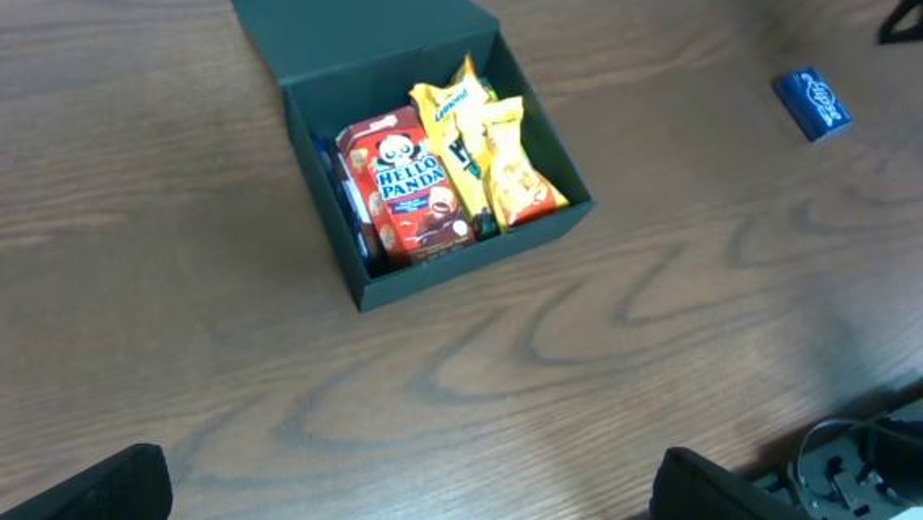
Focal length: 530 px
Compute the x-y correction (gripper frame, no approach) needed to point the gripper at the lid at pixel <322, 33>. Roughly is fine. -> Left 7 centimetres and up 7 centimetres
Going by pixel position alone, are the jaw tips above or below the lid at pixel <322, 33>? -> Below
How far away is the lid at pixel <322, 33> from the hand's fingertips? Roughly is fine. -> 44 centimetres
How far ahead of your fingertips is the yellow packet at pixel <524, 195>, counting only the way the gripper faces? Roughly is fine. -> 35 centimetres
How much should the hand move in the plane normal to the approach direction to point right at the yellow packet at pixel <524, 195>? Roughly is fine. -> Right 10 centimetres and down 5 centimetres
